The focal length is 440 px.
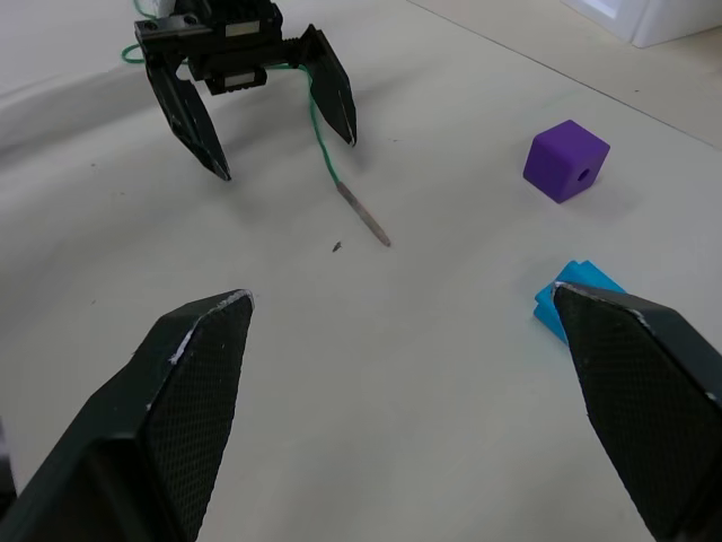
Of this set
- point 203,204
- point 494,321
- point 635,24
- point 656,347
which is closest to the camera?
point 656,347

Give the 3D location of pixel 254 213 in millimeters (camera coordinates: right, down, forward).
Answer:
(-60, -30, 252)

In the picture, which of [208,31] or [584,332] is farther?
[208,31]

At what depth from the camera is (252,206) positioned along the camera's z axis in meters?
0.26

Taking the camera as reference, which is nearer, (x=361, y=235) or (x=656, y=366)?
(x=656, y=366)

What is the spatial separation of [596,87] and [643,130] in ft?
0.19

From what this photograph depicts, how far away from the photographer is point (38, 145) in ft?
1.00

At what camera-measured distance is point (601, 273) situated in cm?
18.0

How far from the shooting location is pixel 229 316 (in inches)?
3.47

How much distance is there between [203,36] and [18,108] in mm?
214

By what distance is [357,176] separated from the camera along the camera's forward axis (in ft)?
0.88

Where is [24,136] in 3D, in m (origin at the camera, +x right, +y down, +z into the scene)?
(-0.240, -0.094, 0.313)

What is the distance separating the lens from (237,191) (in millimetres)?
265

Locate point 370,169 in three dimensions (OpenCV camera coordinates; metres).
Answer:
(0.006, -0.060, 0.272)

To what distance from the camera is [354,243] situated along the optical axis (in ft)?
0.77

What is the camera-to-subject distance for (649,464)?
0.07 meters

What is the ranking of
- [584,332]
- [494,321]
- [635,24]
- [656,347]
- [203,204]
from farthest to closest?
[635,24] > [203,204] > [494,321] > [584,332] > [656,347]

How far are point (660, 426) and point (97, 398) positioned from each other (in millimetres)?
82

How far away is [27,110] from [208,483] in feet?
1.25

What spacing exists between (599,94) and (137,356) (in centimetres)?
36.0

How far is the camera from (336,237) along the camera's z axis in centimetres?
23.8

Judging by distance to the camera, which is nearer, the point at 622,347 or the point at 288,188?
the point at 622,347

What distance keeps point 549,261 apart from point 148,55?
8.90 inches
